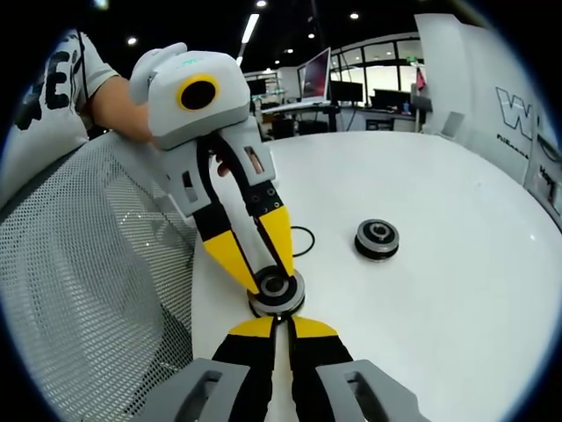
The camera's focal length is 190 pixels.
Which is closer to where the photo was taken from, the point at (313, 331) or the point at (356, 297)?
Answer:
the point at (313, 331)
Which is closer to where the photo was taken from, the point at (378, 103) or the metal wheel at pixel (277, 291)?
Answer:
the metal wheel at pixel (277, 291)
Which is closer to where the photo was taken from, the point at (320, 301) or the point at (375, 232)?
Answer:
the point at (320, 301)
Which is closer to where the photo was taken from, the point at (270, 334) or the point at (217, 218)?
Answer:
the point at (270, 334)
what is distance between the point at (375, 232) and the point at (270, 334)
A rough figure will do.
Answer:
roughly 0.13 metres
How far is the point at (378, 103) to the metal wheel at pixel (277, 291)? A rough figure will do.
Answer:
roughly 2.64 metres
